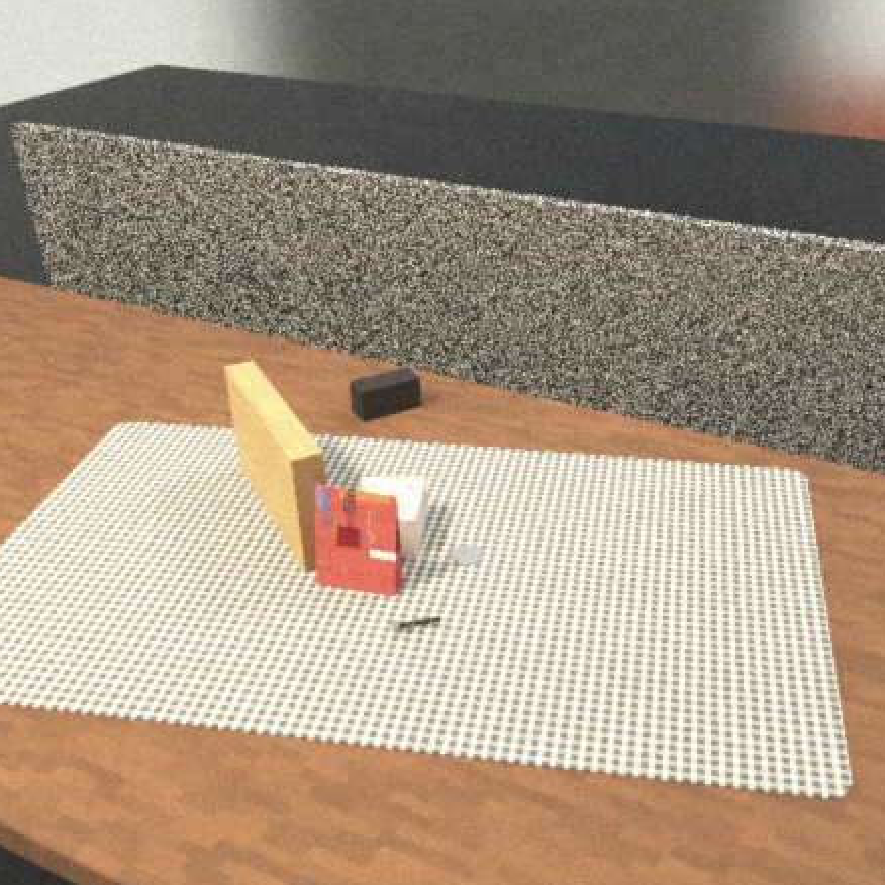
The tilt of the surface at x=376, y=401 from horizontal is 89°.
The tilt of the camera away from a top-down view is 60°.
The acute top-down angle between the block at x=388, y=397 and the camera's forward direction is 64°.
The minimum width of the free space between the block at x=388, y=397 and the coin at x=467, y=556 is 24 cm.
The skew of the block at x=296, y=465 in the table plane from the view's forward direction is 24°.
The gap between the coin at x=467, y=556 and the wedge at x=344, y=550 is 5 cm.
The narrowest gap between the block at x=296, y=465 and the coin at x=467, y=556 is 9 cm.
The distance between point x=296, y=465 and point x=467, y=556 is 16 cm.
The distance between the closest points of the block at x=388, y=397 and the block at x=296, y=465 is 11 cm.
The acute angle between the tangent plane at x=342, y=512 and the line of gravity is 14°.
